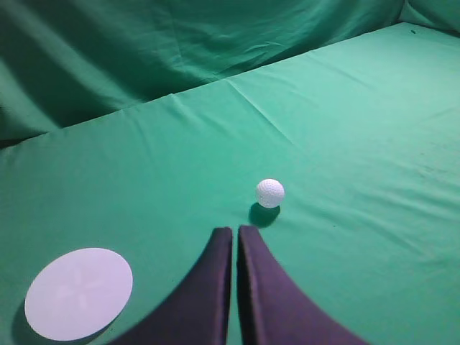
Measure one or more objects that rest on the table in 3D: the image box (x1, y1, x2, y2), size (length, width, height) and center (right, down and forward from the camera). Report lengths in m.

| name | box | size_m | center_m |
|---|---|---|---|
| white plate | [24, 248, 133, 341] | [0.110, 0.110, 0.016] | [-0.174, 0.138, 0.419] |
| white ball | [257, 179, 285, 208] | [0.034, 0.024, 0.041] | [0.055, 0.034, 0.478] |

